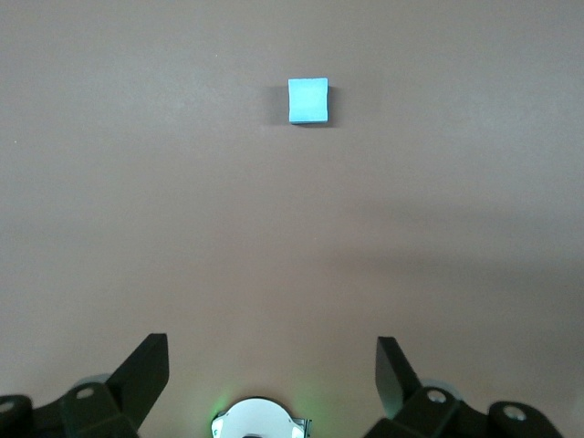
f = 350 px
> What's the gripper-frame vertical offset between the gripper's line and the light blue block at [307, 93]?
22.2 centimeters up
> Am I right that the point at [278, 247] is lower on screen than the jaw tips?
No
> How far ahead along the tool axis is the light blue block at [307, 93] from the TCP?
Approx. 38.3 centimeters
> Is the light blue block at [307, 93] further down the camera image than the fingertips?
No
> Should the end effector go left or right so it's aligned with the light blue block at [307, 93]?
Right
